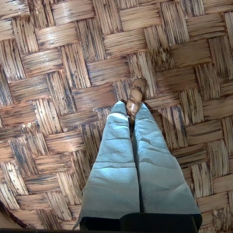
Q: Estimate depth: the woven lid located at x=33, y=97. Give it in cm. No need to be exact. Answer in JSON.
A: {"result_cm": 14}
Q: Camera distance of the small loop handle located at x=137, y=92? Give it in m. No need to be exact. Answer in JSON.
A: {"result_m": 0.13}
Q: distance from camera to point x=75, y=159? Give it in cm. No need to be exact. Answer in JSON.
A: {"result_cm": 15}
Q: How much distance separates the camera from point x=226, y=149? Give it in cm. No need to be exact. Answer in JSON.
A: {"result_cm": 15}
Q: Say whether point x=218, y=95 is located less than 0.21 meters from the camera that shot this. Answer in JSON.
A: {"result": true}
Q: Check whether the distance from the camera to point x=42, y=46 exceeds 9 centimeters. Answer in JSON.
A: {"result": true}
